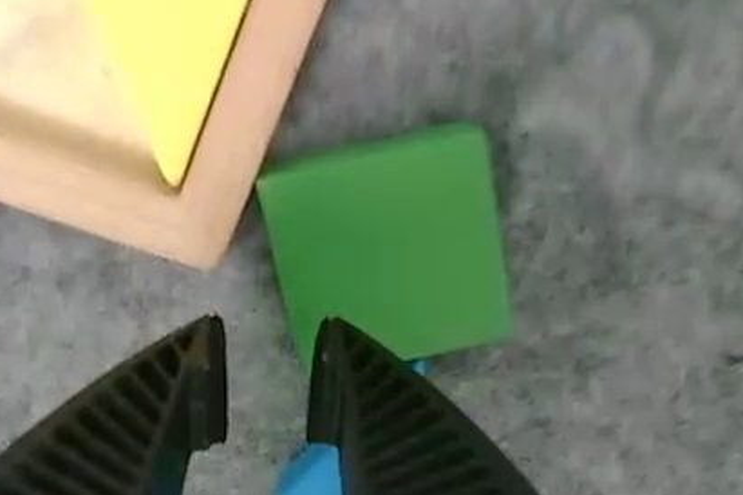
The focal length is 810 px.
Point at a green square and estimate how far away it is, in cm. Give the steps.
Location: (385, 242)
Endpoints: (277, 277), (499, 226)
Apparent span = √((499 - 277)² + (277 - 226)²) = 228 px
Real span ≈ 3.6 cm
Distance from the camera = focal length · real span / apparent span = 810 · 3.6 / 228 = 12.8 cm
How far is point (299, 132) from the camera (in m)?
0.132
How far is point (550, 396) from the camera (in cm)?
14.4
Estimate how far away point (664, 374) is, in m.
0.144
